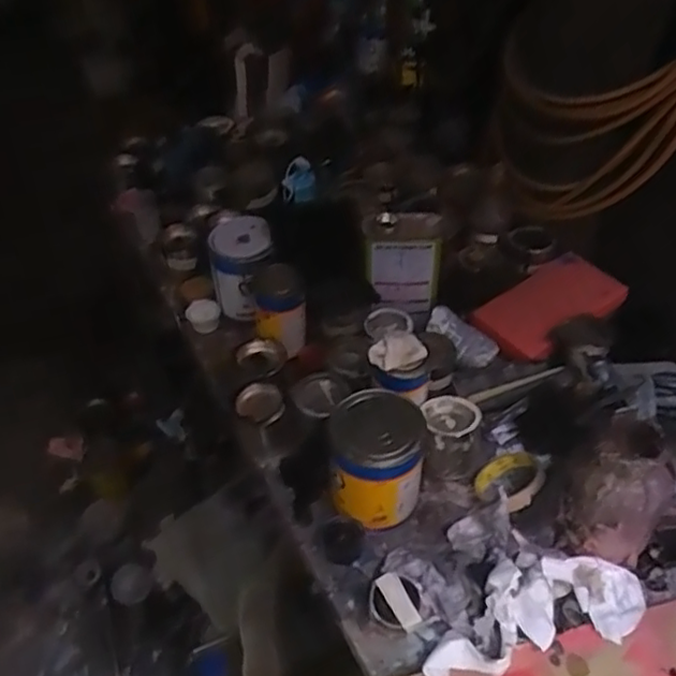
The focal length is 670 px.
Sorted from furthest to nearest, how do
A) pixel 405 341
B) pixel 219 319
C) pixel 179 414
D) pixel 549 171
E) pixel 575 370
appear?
1. pixel 179 414
2. pixel 549 171
3. pixel 219 319
4. pixel 575 370
5. pixel 405 341

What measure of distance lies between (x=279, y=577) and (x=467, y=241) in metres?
0.617

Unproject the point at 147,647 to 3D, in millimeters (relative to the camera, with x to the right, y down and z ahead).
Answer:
(-388, 631, 1362)

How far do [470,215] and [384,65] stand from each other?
2.053ft

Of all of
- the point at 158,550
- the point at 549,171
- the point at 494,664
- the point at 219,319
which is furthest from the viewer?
the point at 158,550

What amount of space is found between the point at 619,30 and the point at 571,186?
26.2 centimetres

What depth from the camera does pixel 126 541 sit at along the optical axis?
55.17 inches

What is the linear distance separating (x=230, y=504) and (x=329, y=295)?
64.5 centimetres

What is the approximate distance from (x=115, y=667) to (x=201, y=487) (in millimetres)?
398

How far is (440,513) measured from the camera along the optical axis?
2.550 feet

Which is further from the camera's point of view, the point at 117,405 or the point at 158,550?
the point at 117,405

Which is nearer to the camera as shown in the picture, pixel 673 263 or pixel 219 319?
pixel 219 319

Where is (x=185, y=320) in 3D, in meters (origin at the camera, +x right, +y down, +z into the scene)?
(-0.234, -0.027, 1.023)

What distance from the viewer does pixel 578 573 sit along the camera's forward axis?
0.691 metres

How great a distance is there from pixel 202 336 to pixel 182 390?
2.296ft

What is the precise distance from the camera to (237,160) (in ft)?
3.676

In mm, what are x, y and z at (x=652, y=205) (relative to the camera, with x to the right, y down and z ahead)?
(540, -227, 1145)

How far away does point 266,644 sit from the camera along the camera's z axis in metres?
1.078

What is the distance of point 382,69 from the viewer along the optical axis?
1.470 meters

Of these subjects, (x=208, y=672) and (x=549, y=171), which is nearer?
(x=208, y=672)

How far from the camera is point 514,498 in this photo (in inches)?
28.71

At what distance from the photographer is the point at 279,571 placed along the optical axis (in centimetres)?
109.7

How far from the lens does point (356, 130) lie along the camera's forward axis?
4.105 ft
